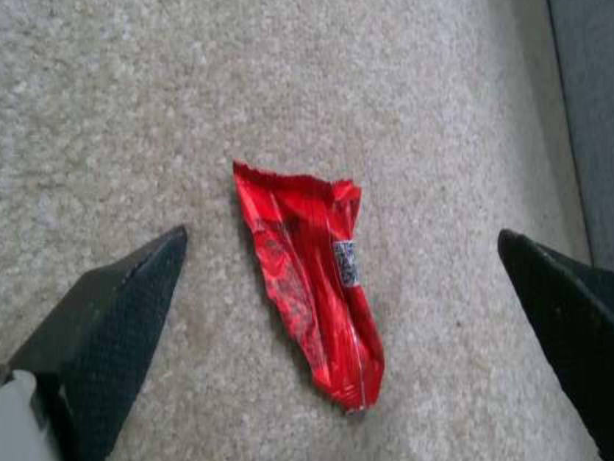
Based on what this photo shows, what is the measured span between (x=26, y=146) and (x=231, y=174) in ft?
0.24

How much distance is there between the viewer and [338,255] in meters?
0.15

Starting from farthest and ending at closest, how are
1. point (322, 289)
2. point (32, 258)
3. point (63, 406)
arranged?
1. point (322, 289)
2. point (32, 258)
3. point (63, 406)

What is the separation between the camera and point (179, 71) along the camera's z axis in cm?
15.7

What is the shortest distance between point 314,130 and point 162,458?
0.14 meters

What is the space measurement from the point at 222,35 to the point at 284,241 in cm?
8.4

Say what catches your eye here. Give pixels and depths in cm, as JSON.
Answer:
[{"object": "red wrapper", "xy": [312, 279], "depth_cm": 15.6}]

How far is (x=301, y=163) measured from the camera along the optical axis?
18.5 centimetres

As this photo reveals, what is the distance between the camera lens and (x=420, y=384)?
0.641 feet

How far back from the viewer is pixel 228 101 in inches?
6.62

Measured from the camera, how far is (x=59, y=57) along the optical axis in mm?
131

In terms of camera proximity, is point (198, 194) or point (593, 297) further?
point (198, 194)

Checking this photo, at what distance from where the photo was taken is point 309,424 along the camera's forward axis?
0.15 metres

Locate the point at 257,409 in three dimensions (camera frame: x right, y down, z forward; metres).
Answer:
(-0.019, 0.053, 0.141)

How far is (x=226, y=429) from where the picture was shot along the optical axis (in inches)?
5.23

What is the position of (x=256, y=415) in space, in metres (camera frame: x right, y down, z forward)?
(-0.020, 0.055, 0.140)

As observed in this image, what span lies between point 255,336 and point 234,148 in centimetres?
6.4

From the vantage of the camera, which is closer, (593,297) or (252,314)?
(593,297)
